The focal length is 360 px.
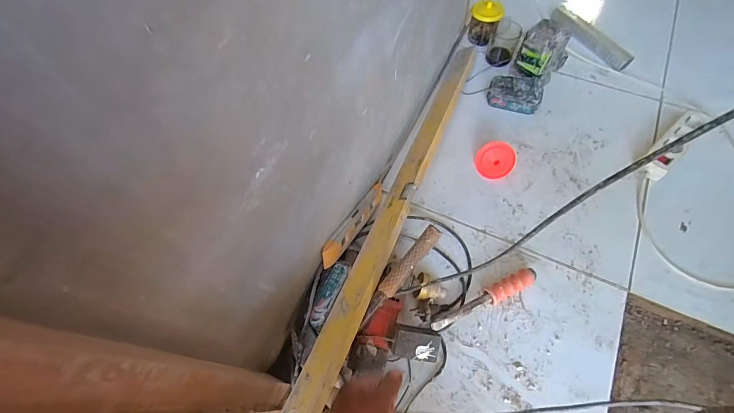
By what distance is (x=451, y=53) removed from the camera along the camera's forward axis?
3.101 feet

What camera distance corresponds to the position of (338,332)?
20.77 inches

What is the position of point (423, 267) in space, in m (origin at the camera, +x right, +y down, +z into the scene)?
(0.106, 0.115, 0.680)

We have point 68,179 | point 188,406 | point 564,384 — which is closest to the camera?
point 68,179

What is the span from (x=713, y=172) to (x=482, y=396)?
67.7 cm

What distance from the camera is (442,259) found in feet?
2.260

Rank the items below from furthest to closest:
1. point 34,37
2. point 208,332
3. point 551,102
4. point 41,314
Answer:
point 551,102
point 208,332
point 41,314
point 34,37

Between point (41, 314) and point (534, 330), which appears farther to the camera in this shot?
point (534, 330)

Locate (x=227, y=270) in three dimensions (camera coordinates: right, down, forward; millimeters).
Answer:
(-136, 62, 352)

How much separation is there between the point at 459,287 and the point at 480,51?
0.634m

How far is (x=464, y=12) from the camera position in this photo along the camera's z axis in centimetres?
91.7

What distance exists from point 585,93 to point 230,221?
2.953 ft

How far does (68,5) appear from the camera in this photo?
0.503 feet

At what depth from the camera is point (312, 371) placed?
507mm

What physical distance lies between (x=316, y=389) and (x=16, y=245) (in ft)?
1.328

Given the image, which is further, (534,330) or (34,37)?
(534,330)

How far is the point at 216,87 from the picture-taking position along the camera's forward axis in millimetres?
246

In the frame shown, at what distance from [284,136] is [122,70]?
178mm

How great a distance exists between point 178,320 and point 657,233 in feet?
2.824

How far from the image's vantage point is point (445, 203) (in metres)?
0.749

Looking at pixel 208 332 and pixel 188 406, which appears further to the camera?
pixel 208 332

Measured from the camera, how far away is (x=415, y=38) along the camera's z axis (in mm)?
621

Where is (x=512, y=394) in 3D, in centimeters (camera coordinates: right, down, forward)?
(23.5, 30.2, 58.0)
